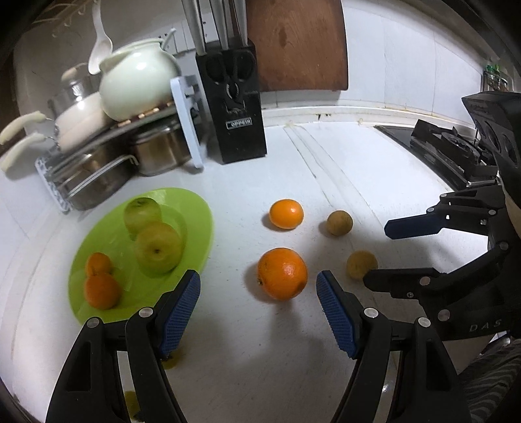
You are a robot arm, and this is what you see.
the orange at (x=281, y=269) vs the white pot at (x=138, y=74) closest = The orange.
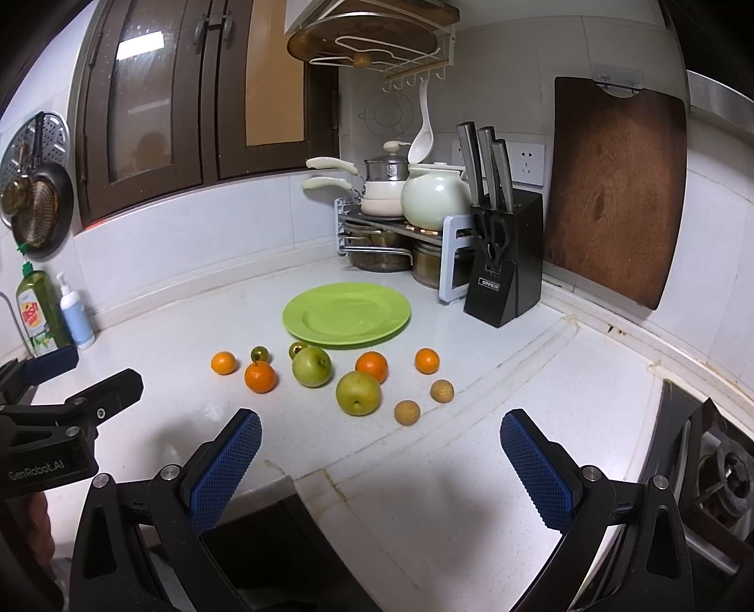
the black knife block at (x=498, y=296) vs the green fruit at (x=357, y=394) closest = The green fruit.
